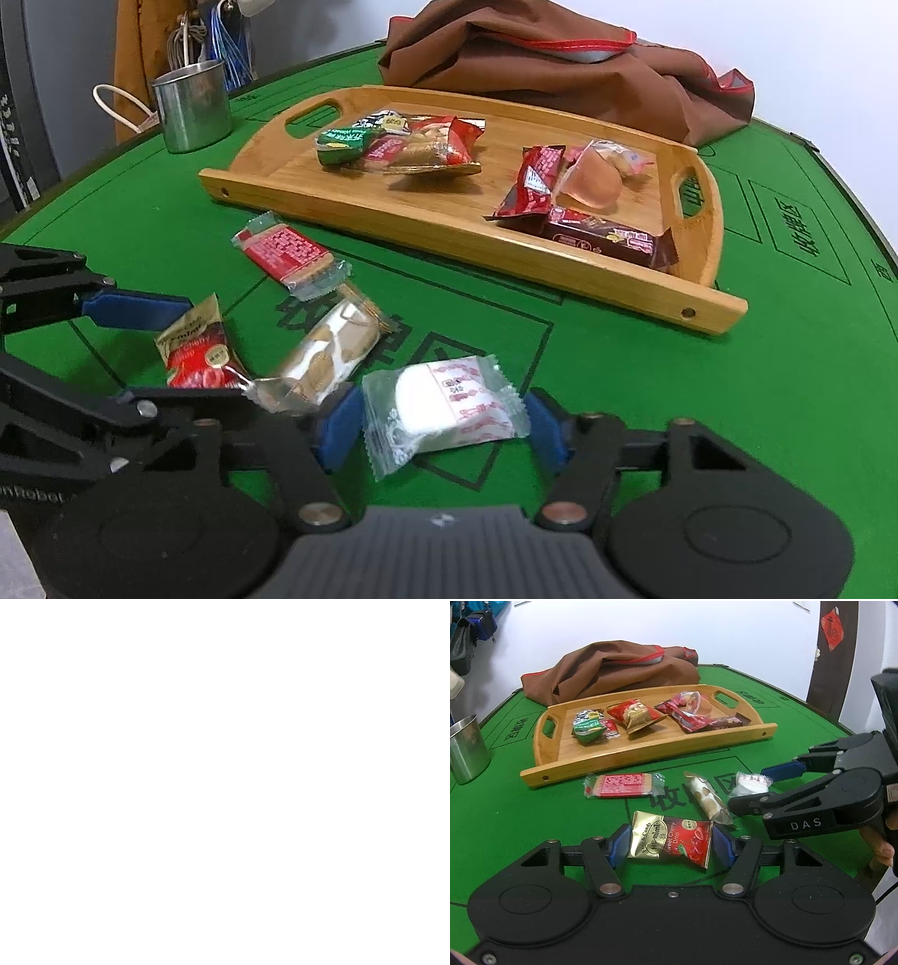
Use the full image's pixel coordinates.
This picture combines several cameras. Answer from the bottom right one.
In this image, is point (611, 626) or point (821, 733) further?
point (611, 626)

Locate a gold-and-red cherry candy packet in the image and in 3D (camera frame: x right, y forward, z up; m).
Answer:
(671, 839), at (-0.001, 0.146, -0.044)

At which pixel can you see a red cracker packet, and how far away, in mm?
(624, 785), 220 mm

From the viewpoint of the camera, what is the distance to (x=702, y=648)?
0.85 meters

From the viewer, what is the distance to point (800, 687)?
1.16 m

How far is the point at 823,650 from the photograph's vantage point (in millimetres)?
1110

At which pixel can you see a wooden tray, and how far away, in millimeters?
(645, 757), 255 millimeters

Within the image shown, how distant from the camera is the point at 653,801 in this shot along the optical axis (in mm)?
214

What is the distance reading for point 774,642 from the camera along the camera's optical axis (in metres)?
0.91

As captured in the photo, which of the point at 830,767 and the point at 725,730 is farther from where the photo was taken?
the point at 725,730

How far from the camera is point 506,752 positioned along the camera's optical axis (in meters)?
0.29

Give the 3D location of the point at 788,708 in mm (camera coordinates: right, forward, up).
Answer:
(314, 481, 188)

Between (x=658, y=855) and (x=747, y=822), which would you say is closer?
(x=658, y=855)

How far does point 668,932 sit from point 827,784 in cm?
14.2

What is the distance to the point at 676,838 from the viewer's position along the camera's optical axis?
14.6 centimetres

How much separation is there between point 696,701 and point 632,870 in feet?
0.90

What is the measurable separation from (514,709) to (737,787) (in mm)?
651

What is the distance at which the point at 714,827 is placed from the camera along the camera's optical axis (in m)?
0.13

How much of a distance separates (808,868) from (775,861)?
30mm

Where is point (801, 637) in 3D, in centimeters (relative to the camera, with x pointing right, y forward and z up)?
(82.0, 91.2, 89.5)

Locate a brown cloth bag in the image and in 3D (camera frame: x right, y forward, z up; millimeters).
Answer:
[617, 670], at (-119, 398, 229)
